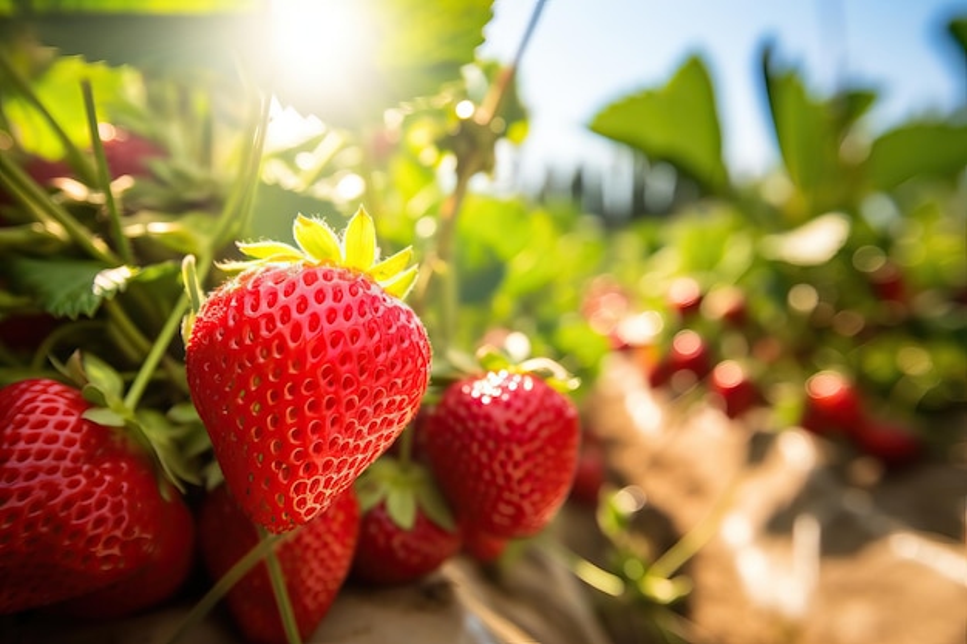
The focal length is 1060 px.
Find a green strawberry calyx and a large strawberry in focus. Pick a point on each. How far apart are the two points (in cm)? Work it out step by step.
Green strawberry calyx: pixel (334, 252), depth ≈ 16.6 cm
Large strawberry in focus: pixel (306, 366), depth ≈ 15.6 cm
Difference across the image ≈ 1.8 cm
Depth difference = 16.6 − 15.6 = 1.0 cm
Total distance = √(difference across the image² + depth difference²) = √(1.8² + 1.0²) = 2.1 cm
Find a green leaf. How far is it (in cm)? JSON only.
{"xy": [804, 132], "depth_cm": 43.4}
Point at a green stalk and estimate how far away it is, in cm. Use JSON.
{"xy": [105, 176], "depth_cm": 18.2}
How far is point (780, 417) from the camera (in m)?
0.406
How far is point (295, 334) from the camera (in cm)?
15.6
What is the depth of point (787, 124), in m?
0.431
